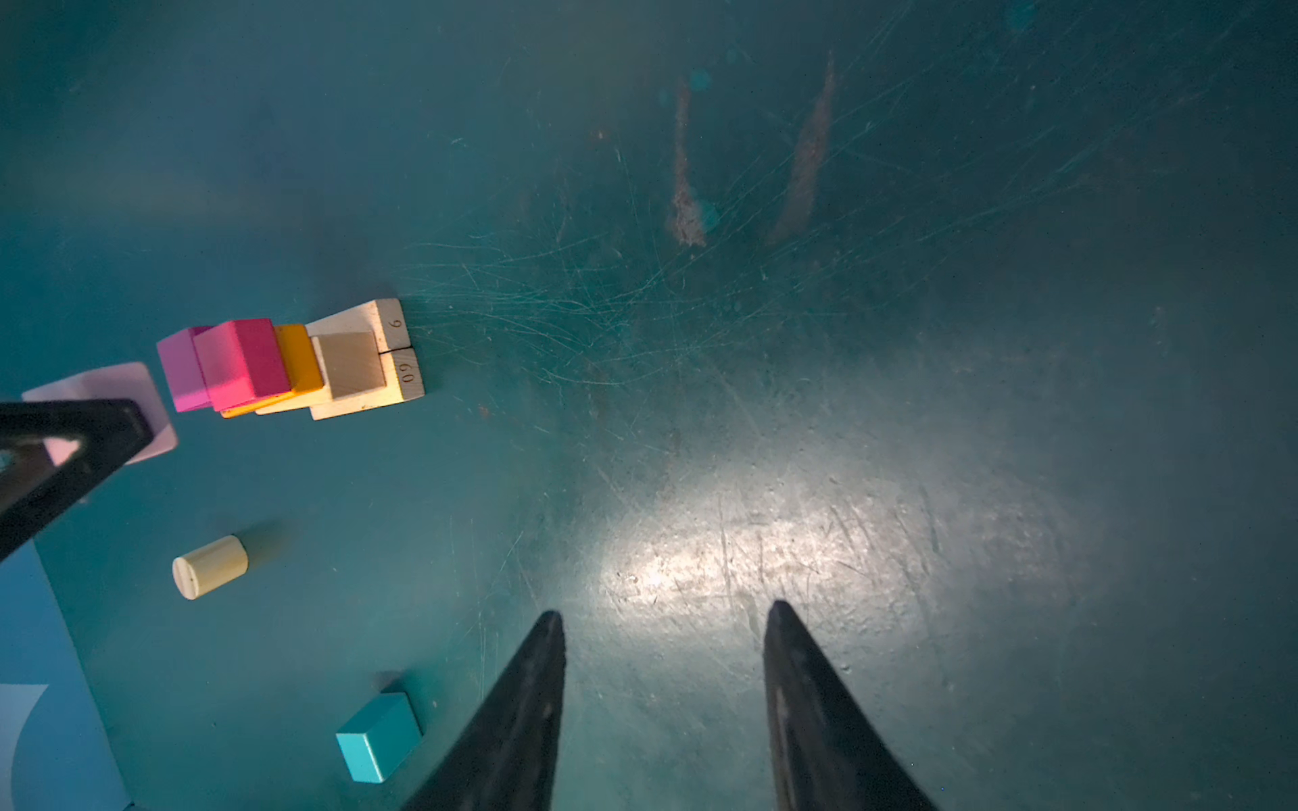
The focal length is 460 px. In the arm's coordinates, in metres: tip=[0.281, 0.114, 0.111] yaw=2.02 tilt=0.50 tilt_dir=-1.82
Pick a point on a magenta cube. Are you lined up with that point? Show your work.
Magenta cube: at (241, 361)
Going straight down, the gripper lands at: (744, 466)
Gap right in the image ≈ -0.184 m
Gap up in the image ≈ 0.040 m
Image right, in the arm's axes = (cos(yaw), sin(yaw)) = (cos(2.02), sin(2.02)) = (-0.434, 0.901)
Image up, in the arm's axes = (-sin(yaw), cos(yaw)) = (-0.901, -0.434)
Move = gap right * image right + gap up * image up = -0.184 * (-0.434, 0.901) + 0.040 * (-0.901, -0.434) = (0.044, -0.183) m
New position = tip + move = (0.281, 0.114) + (0.044, -0.183) = (0.325, -0.069) m
Distance to move = sqrt(0.044^2 + (-0.183)^2) = 0.188 m
Lined up (within 0.02 m)? 0.188 >= 0.02, so no
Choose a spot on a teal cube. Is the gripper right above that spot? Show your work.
Teal cube: at (380, 733)
Going straight down, the gripper lands at: (744, 466)
Gap right in the image ≈ -0.210 m
Gap up in the image ≈ -0.181 m
Image right, in the arm's axes = (cos(yaw), sin(yaw)) = (cos(2.02), sin(2.02)) = (-0.434, 0.901)
Image up, in the arm's axes = (-sin(yaw), cos(yaw)) = (-0.901, -0.434)
Move = gap right * image right + gap up * image up = -0.210 * (-0.434, 0.901) + (-0.181) * (-0.901, -0.434) = (0.254, -0.111) m
New position = tip + move = (0.281, 0.114) + (0.254, -0.111) = (0.535, 0.003) m
Distance to move = sqrt(0.254^2 + (-0.111)^2) = 0.277 m
Lined up (within 0.02 m)? 0.277 >= 0.02, so no
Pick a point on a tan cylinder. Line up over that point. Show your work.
Tan cylinder: at (213, 564)
Going straight down, the gripper lands at: (744, 466)
Gap right in the image ≈ -0.366 m
Gap up in the image ≈ -0.111 m
Image right, in the arm's axes = (cos(yaw), sin(yaw)) = (cos(2.02), sin(2.02)) = (-0.434, 0.901)
Image up, in the arm's axes = (-sin(yaw), cos(yaw)) = (-0.901, -0.434)
Move = gap right * image right + gap up * image up = -0.366 * (-0.434, 0.901) + (-0.111) * (-0.901, -0.434) = (0.259, -0.282) m
New position = tip + move = (0.281, 0.114) + (0.259, -0.282) = (0.540, -0.168) m
Distance to move = sqrt(0.259^2 + (-0.282)^2) = 0.383 m
Lined up to begin with (within 0.02 m)? 0.383 >= 0.02, so no
